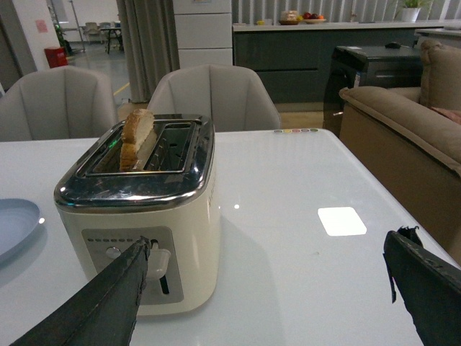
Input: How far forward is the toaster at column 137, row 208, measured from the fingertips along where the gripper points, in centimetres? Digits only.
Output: 12.6
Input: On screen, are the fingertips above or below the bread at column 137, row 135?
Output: Below
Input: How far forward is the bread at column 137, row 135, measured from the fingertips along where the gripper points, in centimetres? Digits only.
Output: 23.1
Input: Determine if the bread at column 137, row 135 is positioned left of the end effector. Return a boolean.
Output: True
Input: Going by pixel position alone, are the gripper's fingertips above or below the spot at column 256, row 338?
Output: Above
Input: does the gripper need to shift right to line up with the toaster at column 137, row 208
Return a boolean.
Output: False
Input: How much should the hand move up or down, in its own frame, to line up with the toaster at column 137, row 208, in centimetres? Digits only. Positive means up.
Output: -8.0
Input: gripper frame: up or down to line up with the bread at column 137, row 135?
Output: down
